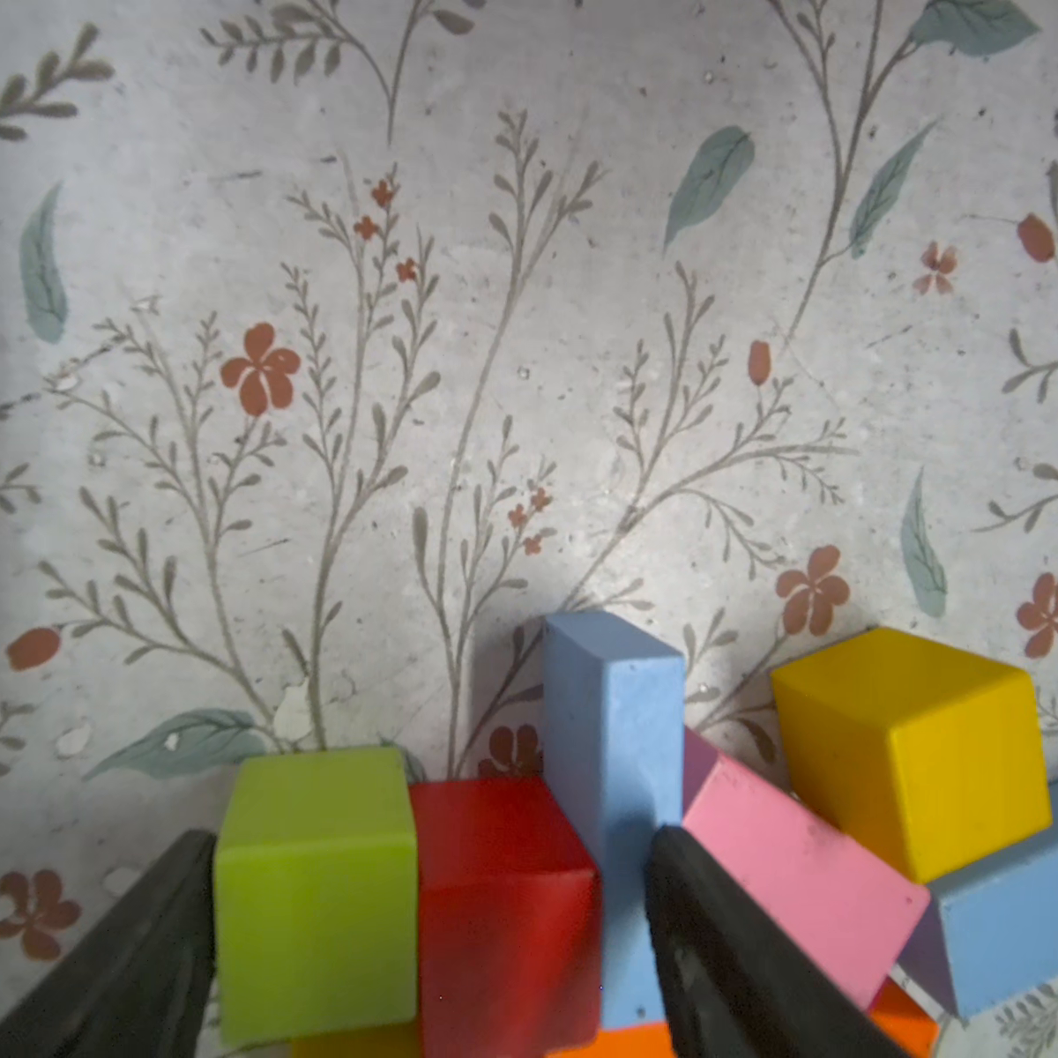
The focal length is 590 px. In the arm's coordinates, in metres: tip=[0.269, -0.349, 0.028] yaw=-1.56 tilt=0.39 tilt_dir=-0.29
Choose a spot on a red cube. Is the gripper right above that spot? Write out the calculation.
Red cube: pixel (501, 897)
Where the gripper would land: (448, 859)
Gap right in the picture ≈ 0.007 m
Gap up in the picture ≈ -0.001 m
Picture right, in the arm's axes = (cos(yaw), sin(yaw)) = (cos(-1.56), sin(-1.56)) = (0.011, -1.000)
Picture up, in the arm's axes = (-sin(yaw), cos(yaw)) = (1.000, 0.011)
Move = gap right * picture right + gap up * picture up = 0.007 * (0.011, -1.000) + (-0.001) * (1.000, 0.011) = (-0.001, -0.007) m
Goal = tip + move = (0.269, -0.349) + (-0.001, -0.007) = (0.268, -0.356) m
Distance to move = sqrt((-0.001)^2 + (-0.007)^2) = 0.007 m
Lined up (within 0.02 m)? 0.007 < 0.02, so yes
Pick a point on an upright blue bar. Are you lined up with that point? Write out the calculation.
Upright blue bar: pixel (614, 714)
Where the gripper would land: (448, 859)
Gap right in the picture ≈ 0.025 m
Gap up in the picture ≈ 0.023 m
Picture right, in the arm's axes = (cos(yaw), sin(yaw)) = (cos(-1.56), sin(-1.56)) = (0.011, -1.000)
Picture up, in the arm's axes = (-sin(yaw), cos(yaw)) = (1.000, 0.011)
Move = gap right * picture right + gap up * picture up = 0.025 * (0.011, -1.000) + 0.023 * (1.000, 0.011) = (0.023, -0.025) m
Goal = tip + move = (0.269, -0.349) + (0.023, -0.025) = (0.292, -0.374) m
Distance to move = sqrt(0.023^2 + (-0.025)^2) = 0.034 m
Lined up (within 0.02 m)? 0.034 >= 0.02, so no
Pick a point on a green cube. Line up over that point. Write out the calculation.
Green cube: pixel (316, 888)
Where the gripper would land: (448, 859)
Gap right in the picture ≈ -0.020 m
Gap up in the picture ≈ 0.004 m
Picture right, in the arm's axes = (cos(yaw), sin(yaw)) = (cos(-1.56), sin(-1.56)) = (0.011, -1.000)
Picture up, in the arm's axes = (-sin(yaw), cos(yaw)) = (1.000, 0.011)
Move = gap right * picture right + gap up * picture up = -0.020 * (0.011, -1.000) + 0.004 * (1.000, 0.011) = (0.004, 0.020) m
Goal = tip + move = (0.269, -0.349) + (0.004, 0.020) = (0.273, -0.329) m
Distance to move = sqrt(0.004^2 + 0.020^2) = 0.02040 m
Lined up before the move (within 0.02 m)? 0.02040 >= 0.02, so no
